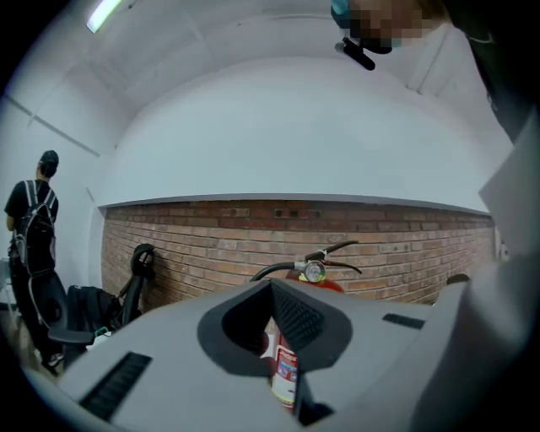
Input: Identify whichever of pixel (x=351, y=255) and the extinguisher located at (x=314, y=274) lies farther from the camera.
Output: Pixel (x=351, y=255)
Input: Is pixel (x=209, y=251) less than 1 metre away from where the picture was taken?
Output: Yes
Input: Distance from pixel (x=197, y=242) to the extinguisher located at (x=314, y=274) in metres? No need to be exact.
Output: 0.69 metres
Input: How much distance separates the camera from pixel (x=187, y=196) in metres? No need to be exact.
Output: 0.59 metres
Input: Is distance camera to pixel (x=380, y=246) smaller than 0.33 metres?
Output: No
Input: How far does pixel (x=233, y=167) sit from pixel (x=380, y=246) in metres? No need to be exact.
Output: 0.83 metres
